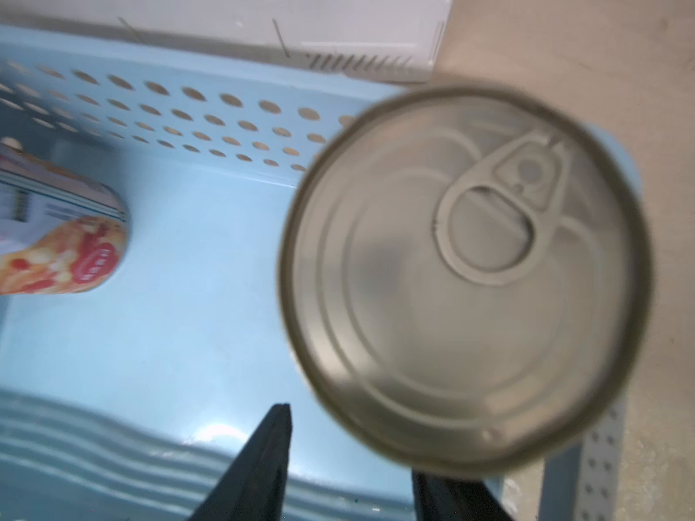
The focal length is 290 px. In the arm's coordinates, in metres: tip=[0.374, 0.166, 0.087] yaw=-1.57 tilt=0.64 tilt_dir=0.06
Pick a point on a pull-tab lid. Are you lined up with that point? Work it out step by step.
Pull-tab lid: at (466, 254)
Where the gripper would land, going straight down: (357, 377)
Gap right in the image ≈ 0.025 m
Gap up in the image ≈ 0.045 m
Image right, in the arm's axes = (cos(yaw), sin(yaw)) = (cos(-1.57), sin(-1.57)) = (0.001, -1.000)
Image up, in the arm's axes = (-sin(yaw), cos(yaw)) = (1.000, 0.001)
Move = gap right × image right + gap up × image up = 0.025 × (0.001, -1.000) + 0.045 × (1.000, 0.001) = (0.045, -0.025) m
New position = tip + move = (0.374, 0.166) + (0.045, -0.025) = (0.419, 0.141) m
Length of the move = √(0.045² + (-0.025)²) = 0.051 m
Lined up (within 0.02 m)? 0.051 ≥ 0.02, so no
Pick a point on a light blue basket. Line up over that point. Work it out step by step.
Light blue basket: at (107, 391)
Where the gripper would land, going straight down: (357, 377)
Gap right in the image ≈ -0.146 m
Gap up in the image ≈ -0.011 m
Image right, in the arm's axes = (cos(yaw), sin(yaw)) = (cos(-1.57), sin(-1.57)) = (0.001, -1.000)
Image up, in the arm's axes = (-sin(yaw), cos(yaw)) = (1.000, 0.001)
Move = gap right × image right + gap up × image up = -0.146 × (0.001, -1.000) + (-0.011) × (1.000, 0.001) = (-0.011, 0.146) m
New position = tip + move = (0.374, 0.166) + (-0.011, 0.146) = (0.363, 0.312) m
Length of the move = √((-0.011)² + 0.146²) = 0.146 m
Already lined up (within 0.02 m)? 0.146 ≥ 0.02, so no
